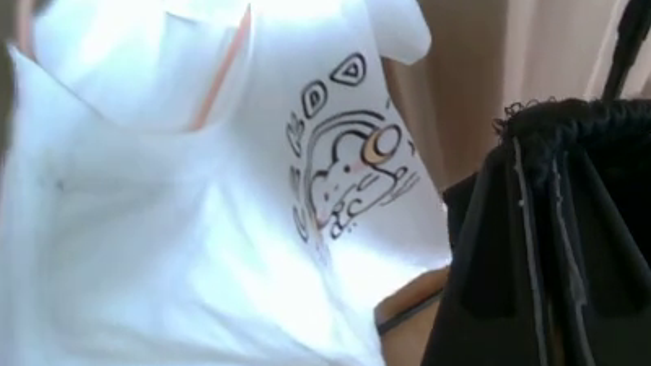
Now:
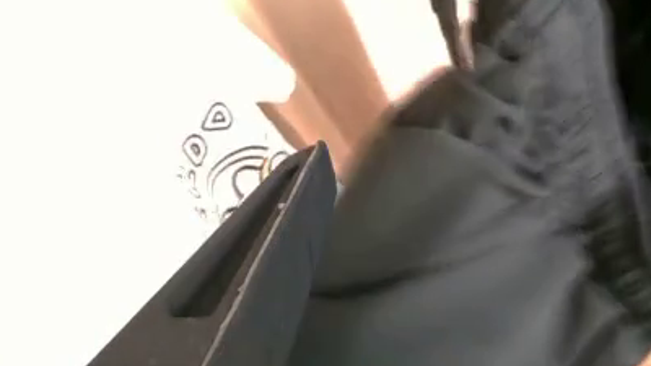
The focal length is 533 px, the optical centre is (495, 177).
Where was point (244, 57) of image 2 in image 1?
[391, 5]
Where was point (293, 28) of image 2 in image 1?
out of view
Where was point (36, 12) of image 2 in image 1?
out of view
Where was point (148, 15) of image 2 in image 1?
out of view
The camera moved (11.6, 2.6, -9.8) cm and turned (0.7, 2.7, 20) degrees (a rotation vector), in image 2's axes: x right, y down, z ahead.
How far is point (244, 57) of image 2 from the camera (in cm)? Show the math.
Same point in image 1: (391, 5)
Lens distortion: small
With the camera's turn undone = (391, 5) rotated by (-0.7, -2.7, -20) degrees = (313, 61)
Disparity in x = 313 - 244 = 69 px
Pixels from centre = 313 - 495 = -182 px
Depth = (focal length * move right - pixels from centre * move ahead) / disparity = (533 * 11.6 - (-182) * (-9.8)) / 69 = (6182.8 - 1783.6) / 69 = 4399.2 / 69 = 63.8 cm
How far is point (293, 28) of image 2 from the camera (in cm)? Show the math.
Same point in image 1: out of view, so can't triangulate
Estimated depth ~ 80.8 cm
